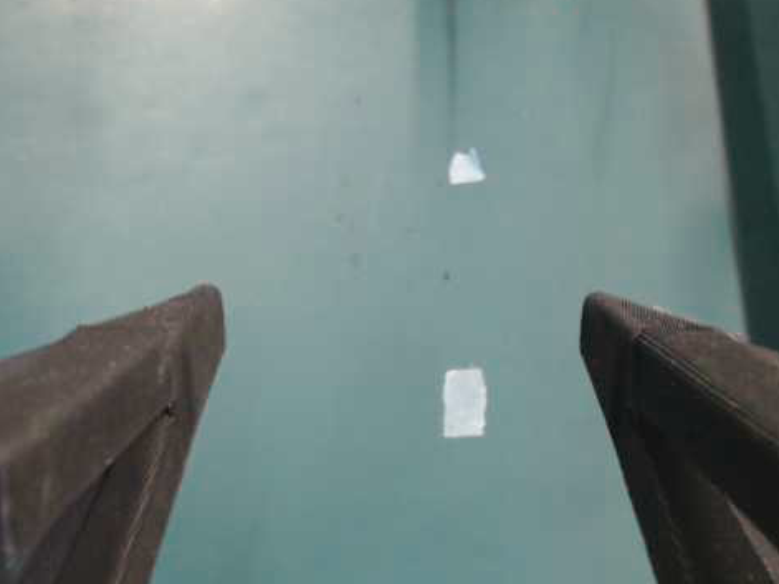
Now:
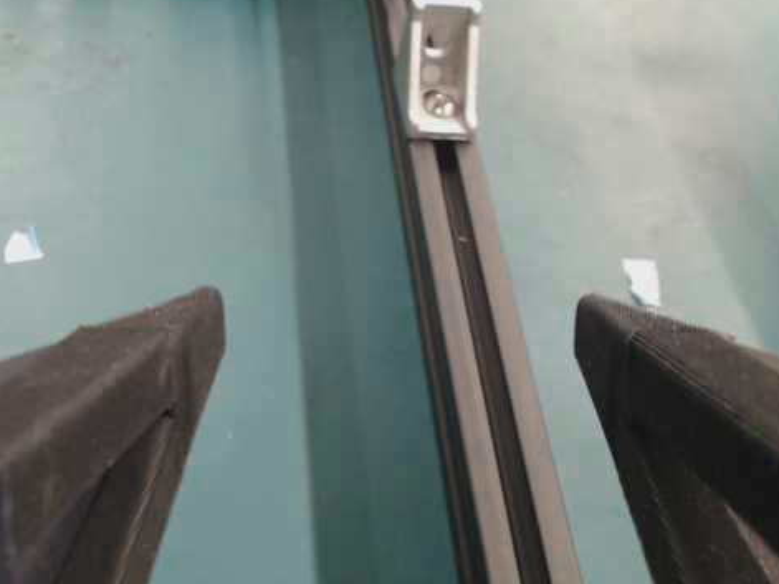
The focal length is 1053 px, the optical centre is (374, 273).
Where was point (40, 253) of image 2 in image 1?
[481, 175]
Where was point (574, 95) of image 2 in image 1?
out of view
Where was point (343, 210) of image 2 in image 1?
[775, 136]
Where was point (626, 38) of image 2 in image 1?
out of view
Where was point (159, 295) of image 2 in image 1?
[596, 221]
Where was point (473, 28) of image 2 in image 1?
out of view
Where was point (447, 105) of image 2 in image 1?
out of view
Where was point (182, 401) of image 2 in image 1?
on the gripper
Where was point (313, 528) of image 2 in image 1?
hidden
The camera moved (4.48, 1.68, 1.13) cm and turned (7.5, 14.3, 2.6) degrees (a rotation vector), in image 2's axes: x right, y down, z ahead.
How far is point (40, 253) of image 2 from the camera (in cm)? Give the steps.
Match in image 1: (481, 175)
Lens distortion: small
With the camera's turn undone = (481, 175) rotated by (-7.5, -14.3, -2.6) degrees = (215, 315)
Parallax in x = 215 − 40 = 175 px
Pixels from centre = 215 − 374 = -159 px
Depth = (focal length × move right − pixels from centre × move ahead) ÷ parallax = (1053 × 4.48 − (-159) × 1.13) ÷ 175 = (4717.44 − (-179.67)) ÷ 175 = 4897.11 ÷ 175 = 28.0 cm
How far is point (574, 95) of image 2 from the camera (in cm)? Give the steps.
Match in image 1: out of view, so can't triangulate
Estimated depth ≈ 37.1 cm
